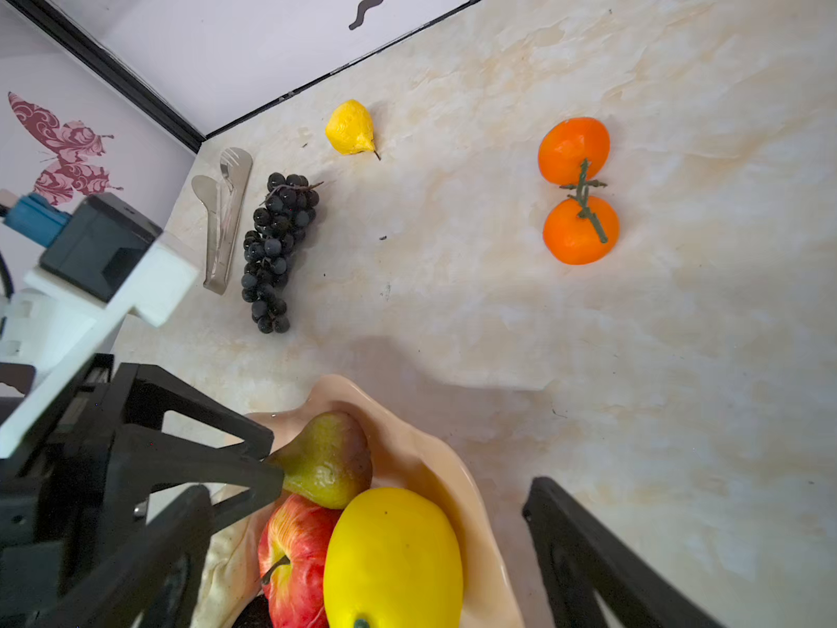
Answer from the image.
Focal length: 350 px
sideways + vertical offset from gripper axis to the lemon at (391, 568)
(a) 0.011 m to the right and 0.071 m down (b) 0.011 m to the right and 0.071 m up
a

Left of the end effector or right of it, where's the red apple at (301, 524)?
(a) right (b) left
b

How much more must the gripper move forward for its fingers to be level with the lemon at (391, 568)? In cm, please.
2.1 cm

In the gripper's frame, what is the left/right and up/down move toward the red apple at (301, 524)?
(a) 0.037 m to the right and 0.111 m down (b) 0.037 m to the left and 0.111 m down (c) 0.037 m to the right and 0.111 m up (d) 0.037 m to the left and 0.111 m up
b

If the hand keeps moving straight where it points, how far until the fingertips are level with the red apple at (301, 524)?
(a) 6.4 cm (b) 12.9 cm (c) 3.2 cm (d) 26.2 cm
a

